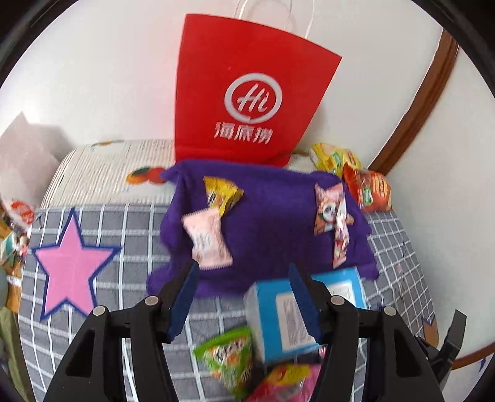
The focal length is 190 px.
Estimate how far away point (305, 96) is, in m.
0.242
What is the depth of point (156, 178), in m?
0.308
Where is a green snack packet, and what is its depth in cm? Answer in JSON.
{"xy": [227, 355], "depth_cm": 15.8}
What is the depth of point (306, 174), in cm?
35.9
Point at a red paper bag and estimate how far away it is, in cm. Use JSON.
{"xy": [251, 83], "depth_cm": 21.5}
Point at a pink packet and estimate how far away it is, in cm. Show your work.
Pixel: (201, 225)
Edge pixels: (199, 211), (215, 268)
Size in the image = √((215 - 199)² + (268 - 211)²) = 59 px
Physical size ≈ 7.9 cm
Distance from the camera = focal length · physical size / size in the image = 190 · 7.9 / 59 = 25.4 cm
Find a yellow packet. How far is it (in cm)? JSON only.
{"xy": [224, 194], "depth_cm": 25.4}
